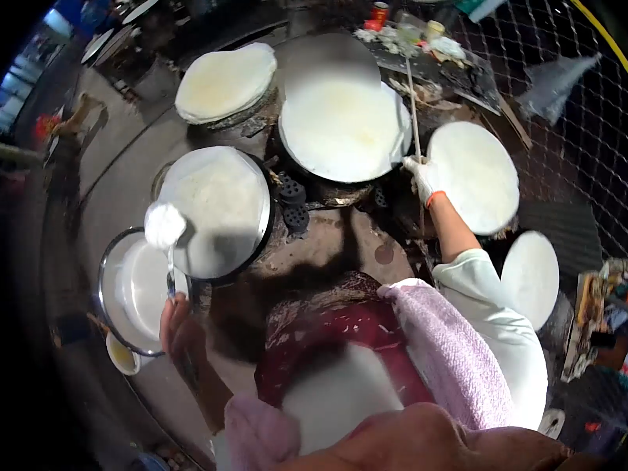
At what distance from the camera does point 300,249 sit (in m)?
1.358

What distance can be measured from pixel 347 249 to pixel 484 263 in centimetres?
107.2

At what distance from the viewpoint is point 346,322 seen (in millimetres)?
317

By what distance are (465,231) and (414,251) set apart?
0.929 m

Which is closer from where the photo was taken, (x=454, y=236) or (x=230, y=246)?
(x=454, y=236)

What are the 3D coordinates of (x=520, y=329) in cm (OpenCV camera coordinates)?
(23.4, 10.4, 18.3)

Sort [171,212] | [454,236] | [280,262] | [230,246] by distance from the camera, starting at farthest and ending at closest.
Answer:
[280,262], [230,246], [454,236], [171,212]

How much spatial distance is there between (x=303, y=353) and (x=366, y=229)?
117.3 cm

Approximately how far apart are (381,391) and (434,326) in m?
0.086

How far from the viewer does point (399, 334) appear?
0.876 ft

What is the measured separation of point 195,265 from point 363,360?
56.4cm

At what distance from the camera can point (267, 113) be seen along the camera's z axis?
33.76 inches

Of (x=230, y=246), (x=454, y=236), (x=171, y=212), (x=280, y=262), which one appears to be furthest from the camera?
(x=280, y=262)

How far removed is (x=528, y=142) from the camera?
3.161 ft

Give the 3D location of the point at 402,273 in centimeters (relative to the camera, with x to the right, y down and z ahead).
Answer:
(54.1, 23.1, 140.2)

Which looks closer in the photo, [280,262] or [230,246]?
[230,246]

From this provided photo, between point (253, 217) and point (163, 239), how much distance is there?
280 millimetres

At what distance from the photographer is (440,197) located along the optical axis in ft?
1.521

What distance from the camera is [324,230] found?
4.471 feet

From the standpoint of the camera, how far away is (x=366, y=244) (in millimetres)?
1410

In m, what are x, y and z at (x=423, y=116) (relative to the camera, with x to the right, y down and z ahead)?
(0.420, -0.477, 0.796)

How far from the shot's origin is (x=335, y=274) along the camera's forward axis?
1373mm
